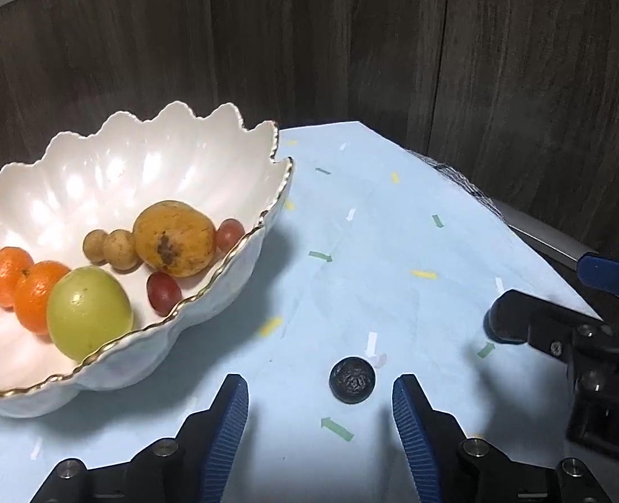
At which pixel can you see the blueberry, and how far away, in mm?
(352, 381), 146 mm

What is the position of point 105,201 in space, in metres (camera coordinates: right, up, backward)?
(-0.181, 0.049, -0.270)

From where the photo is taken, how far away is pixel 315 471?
0.399 ft

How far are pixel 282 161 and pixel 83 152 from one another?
8.62 inches

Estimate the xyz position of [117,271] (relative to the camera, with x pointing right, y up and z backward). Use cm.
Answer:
(-12.9, -1.0, -20.7)

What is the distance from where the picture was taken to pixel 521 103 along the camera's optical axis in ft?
0.929

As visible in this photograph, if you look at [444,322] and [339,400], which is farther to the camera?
[444,322]

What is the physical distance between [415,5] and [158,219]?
0.334 meters

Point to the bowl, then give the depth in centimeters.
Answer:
[110, 181], 27.5 centimeters

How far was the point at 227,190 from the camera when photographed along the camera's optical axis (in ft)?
0.806

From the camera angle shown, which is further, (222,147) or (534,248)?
(534,248)

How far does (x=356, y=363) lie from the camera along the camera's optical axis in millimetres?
151

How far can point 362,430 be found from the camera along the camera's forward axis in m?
0.135

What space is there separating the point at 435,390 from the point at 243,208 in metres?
0.156

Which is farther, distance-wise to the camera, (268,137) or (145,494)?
(268,137)

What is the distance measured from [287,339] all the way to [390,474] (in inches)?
3.34

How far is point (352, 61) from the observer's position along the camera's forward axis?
382 millimetres

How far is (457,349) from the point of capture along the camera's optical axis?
0.163 metres

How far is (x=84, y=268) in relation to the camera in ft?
0.489
